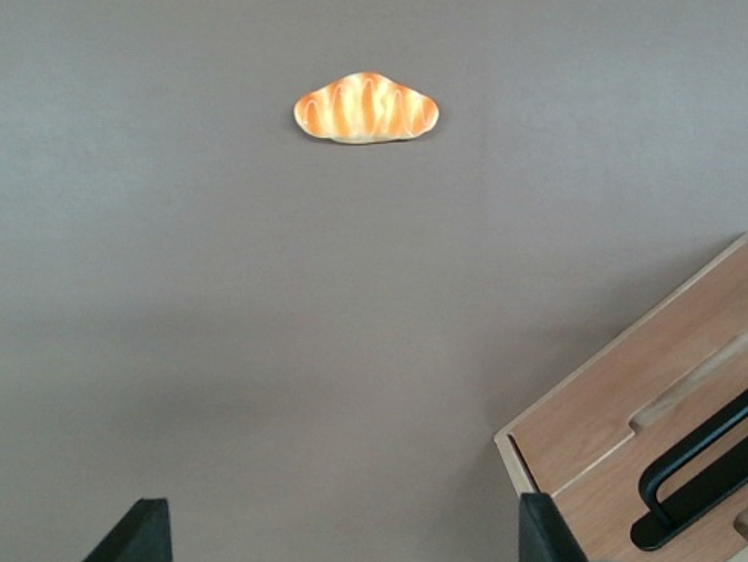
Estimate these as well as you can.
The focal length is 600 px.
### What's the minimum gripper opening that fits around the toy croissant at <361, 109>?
Around 6.6cm

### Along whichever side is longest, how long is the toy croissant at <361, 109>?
Around 13.6cm

